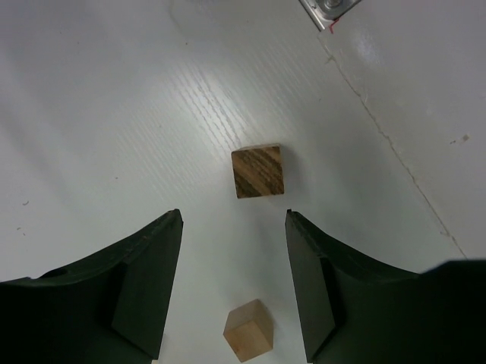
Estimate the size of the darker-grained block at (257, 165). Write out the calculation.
Actual size ≈ 3.1 cm
Opposite edges: (255, 145), (260, 196)
Size in the image = √((260 − 255)² + (196 − 145)²) = 51 px
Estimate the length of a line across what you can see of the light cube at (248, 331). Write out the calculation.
Actual size ≈ 4.4 cm
Opposite edges: (227, 342), (273, 319)
Size in the image = √((273 − 227)² + (342 − 319)²) = 51 px
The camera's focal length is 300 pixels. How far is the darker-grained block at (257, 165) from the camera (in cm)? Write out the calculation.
Distance from the camera = focal length × actual size ÷ size in the image = 300 × 3.1 ÷ 51 = 18.2 cm
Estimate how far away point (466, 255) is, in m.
0.225
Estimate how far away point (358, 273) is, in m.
0.072
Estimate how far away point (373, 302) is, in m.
0.050
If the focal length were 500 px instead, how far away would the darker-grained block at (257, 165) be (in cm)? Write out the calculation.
Distance from the camera = focal length × actual size ÷ size in the image = 500 × 3.1 ÷ 51 = 30.4 cm
